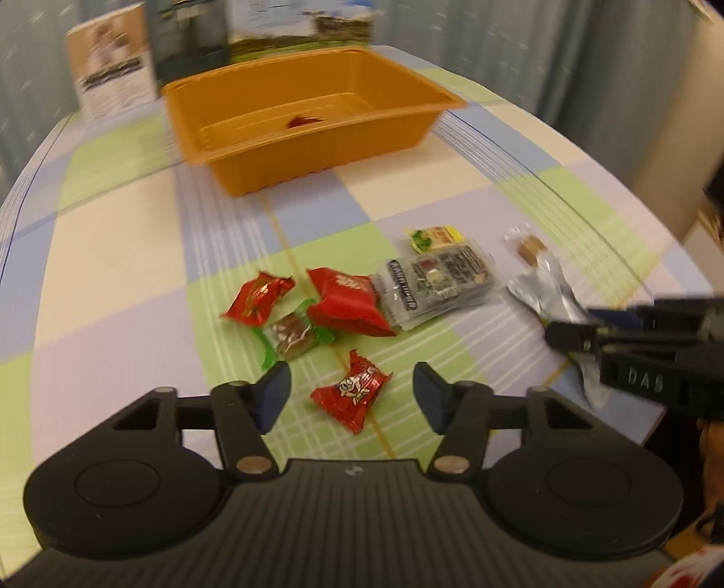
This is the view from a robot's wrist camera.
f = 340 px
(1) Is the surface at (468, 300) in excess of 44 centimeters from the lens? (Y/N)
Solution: N
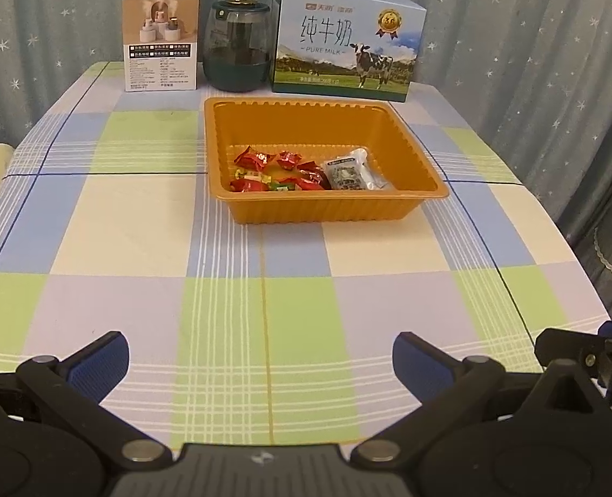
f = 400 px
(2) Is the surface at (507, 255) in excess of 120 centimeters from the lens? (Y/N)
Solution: N
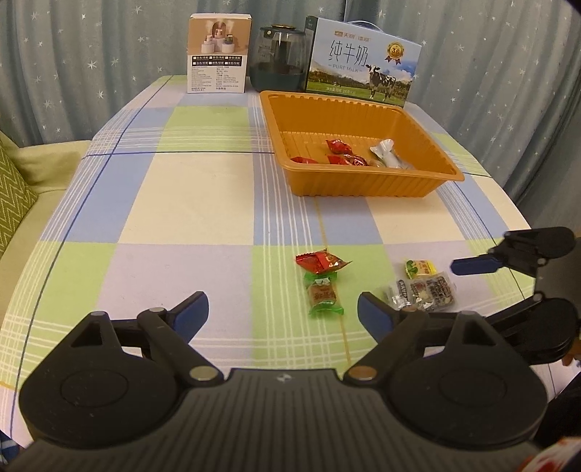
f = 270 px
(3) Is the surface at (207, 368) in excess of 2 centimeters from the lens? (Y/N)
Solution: Y
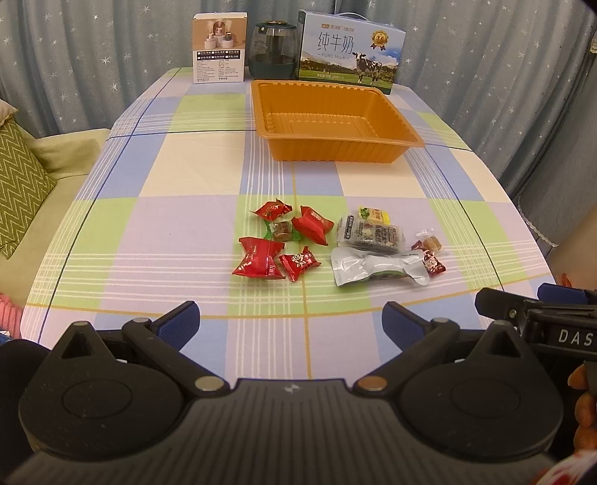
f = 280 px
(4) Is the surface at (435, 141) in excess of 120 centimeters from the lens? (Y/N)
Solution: N
